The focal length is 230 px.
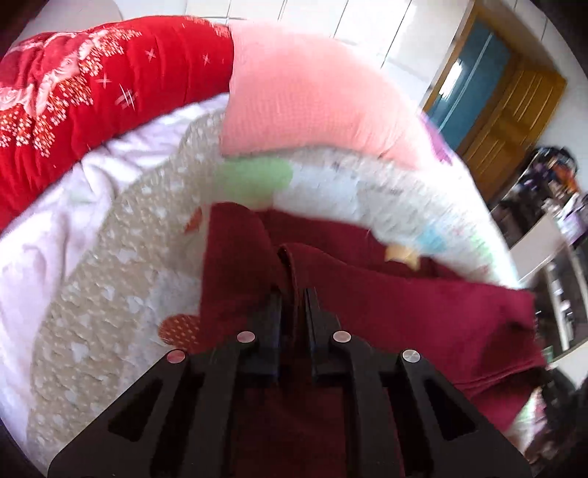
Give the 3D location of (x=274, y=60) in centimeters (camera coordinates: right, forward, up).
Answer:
(-2.2, 23.3, 24.0)

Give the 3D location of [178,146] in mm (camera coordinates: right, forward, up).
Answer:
(-150, 256, 125)

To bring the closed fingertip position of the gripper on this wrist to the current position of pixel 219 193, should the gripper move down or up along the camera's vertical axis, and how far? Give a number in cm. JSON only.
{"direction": "up", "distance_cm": 8.2}

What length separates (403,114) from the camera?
28.6cm

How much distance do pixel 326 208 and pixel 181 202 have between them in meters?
0.149

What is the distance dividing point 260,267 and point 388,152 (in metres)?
0.308

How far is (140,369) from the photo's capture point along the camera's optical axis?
0.356 feet

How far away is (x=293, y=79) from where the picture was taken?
22.6 centimetres

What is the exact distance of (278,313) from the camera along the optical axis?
0.307 feet

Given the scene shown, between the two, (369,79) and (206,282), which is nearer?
(206,282)

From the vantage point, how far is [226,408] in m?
0.046

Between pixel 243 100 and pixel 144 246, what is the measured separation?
0.196 meters

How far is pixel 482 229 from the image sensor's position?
1.143 feet

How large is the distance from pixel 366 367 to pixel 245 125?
9.82 inches

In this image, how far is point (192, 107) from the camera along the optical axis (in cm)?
31.6

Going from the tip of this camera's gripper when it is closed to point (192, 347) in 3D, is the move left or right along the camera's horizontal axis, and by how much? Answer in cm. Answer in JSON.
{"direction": "left", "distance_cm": 6.7}

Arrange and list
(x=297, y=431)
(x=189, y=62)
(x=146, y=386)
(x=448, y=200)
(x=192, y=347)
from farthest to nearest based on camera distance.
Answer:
1. (x=448, y=200)
2. (x=189, y=62)
3. (x=192, y=347)
4. (x=297, y=431)
5. (x=146, y=386)

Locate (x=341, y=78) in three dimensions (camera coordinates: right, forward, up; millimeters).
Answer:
(67, 240, 216)

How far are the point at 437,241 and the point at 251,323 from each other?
27.9 centimetres

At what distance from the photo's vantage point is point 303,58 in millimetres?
234

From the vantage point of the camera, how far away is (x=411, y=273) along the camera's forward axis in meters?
0.212

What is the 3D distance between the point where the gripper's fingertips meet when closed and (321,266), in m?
0.028

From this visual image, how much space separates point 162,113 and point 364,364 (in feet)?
1.315

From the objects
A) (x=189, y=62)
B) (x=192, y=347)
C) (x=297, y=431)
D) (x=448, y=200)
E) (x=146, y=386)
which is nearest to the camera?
(x=146, y=386)

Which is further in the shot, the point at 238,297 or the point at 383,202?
the point at 383,202

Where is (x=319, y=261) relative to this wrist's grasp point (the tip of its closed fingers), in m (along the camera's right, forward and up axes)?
(0.018, 0.008, 0.022)

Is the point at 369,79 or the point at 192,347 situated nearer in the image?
the point at 192,347
